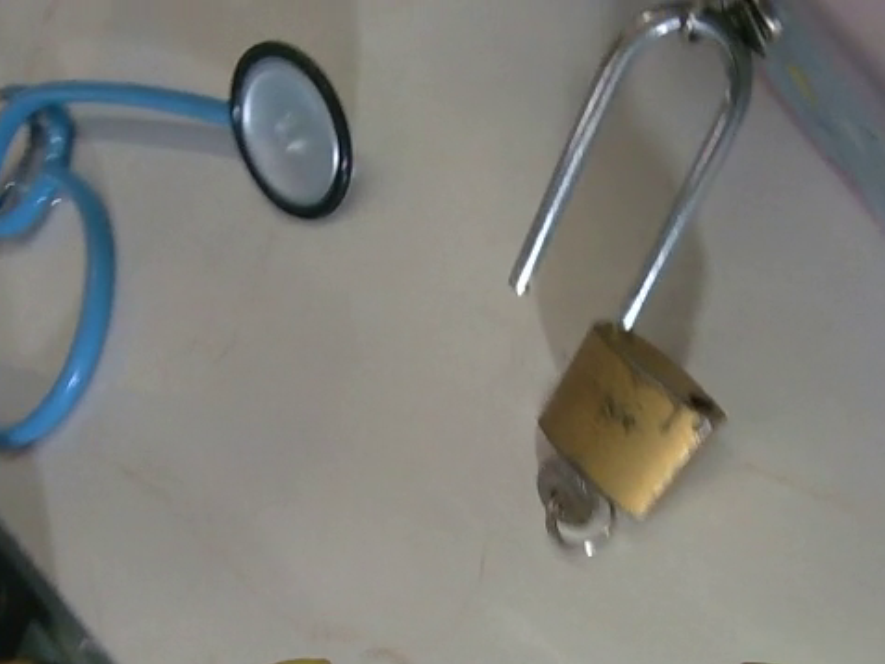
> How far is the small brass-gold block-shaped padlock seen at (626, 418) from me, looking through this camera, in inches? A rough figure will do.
5 inches
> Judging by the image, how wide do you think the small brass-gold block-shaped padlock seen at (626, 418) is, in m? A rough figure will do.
0.03 meters
